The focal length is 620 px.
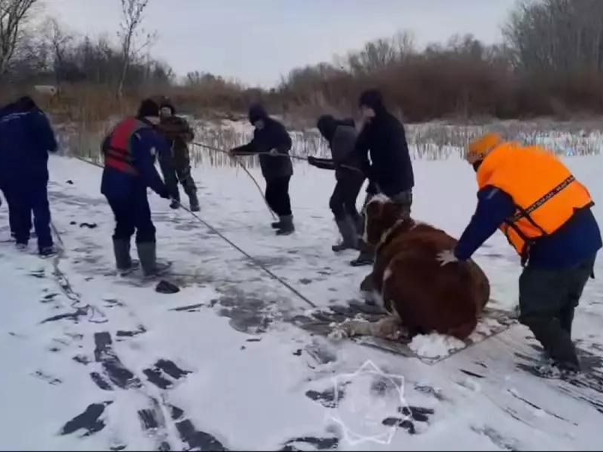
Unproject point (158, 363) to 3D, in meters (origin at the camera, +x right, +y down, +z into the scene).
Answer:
(-0.91, 0.87, 3.89)

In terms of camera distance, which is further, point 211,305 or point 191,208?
point 191,208

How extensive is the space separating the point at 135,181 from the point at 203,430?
10.3 feet

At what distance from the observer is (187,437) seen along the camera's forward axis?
3.02m

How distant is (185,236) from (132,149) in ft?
7.21

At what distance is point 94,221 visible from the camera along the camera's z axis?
27.7 ft

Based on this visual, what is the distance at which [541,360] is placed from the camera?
3966 millimetres

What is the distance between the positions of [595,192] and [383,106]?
5.94 m

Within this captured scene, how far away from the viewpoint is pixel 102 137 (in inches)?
639

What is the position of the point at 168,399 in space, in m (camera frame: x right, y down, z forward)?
(-0.74, 0.96, 3.41)

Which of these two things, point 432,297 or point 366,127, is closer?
point 432,297

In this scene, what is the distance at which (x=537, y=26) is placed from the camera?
38.2 m

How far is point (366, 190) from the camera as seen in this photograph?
6309mm

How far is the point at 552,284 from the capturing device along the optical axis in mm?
3606

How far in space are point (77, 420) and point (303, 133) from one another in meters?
17.7

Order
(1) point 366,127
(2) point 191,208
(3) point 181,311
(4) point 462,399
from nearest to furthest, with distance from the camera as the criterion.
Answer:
(4) point 462,399, (3) point 181,311, (1) point 366,127, (2) point 191,208

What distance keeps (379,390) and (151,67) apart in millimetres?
30580

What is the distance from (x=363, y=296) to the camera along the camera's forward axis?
525 centimetres

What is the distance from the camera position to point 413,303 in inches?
160

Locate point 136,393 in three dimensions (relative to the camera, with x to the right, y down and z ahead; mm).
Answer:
(-936, 951, 3486)

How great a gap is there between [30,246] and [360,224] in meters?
3.72

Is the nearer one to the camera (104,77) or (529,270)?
(529,270)

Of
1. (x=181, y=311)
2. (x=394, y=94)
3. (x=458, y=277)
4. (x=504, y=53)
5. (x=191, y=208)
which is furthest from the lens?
(x=504, y=53)
